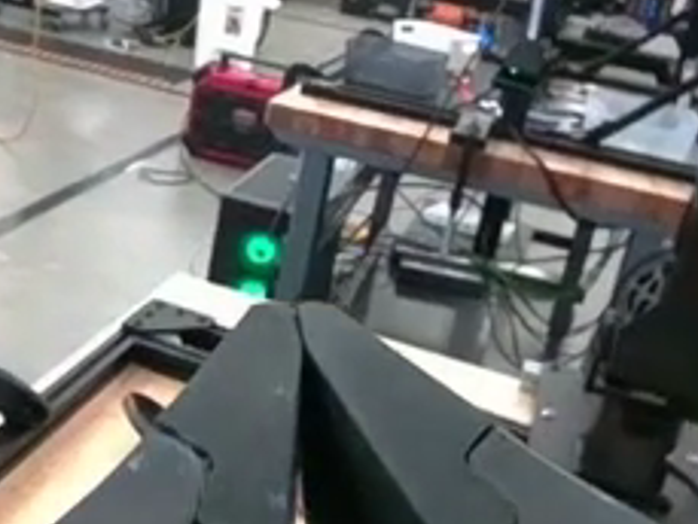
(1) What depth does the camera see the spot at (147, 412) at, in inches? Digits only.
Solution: 26.5
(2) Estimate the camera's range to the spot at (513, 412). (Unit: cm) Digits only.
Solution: 80.9
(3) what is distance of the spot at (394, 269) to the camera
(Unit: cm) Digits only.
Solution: 285.0
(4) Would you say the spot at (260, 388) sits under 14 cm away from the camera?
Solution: Yes
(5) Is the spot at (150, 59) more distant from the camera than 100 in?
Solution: Yes
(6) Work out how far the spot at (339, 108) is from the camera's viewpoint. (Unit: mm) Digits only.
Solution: 1796
